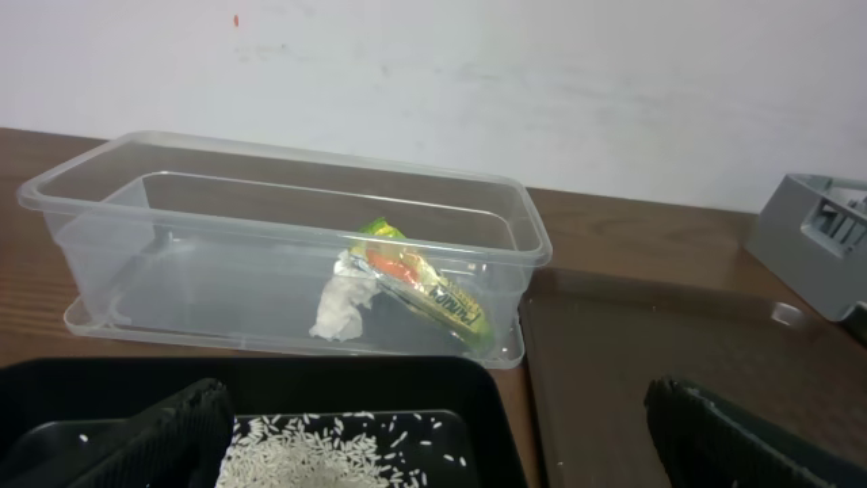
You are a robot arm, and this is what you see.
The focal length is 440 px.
<question>Is the tissue at pixel x=342, y=305 sitting left or right of the fingertips?</question>
<answer>left</answer>
<question>The snack wrapper at pixel x=421, y=278 closer than 10 centimetres to the fingertips? Yes or no?</question>
<answer>no</answer>
